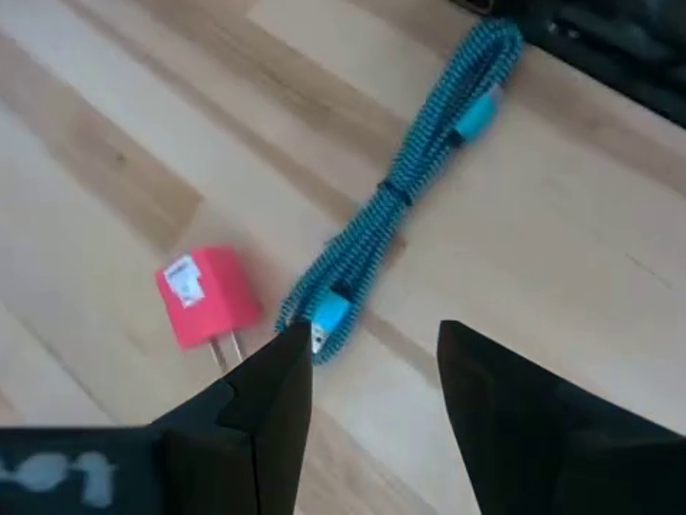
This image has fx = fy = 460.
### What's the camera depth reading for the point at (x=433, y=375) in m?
0.205

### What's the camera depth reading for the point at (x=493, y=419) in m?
0.078

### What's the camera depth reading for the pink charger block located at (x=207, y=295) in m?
0.203

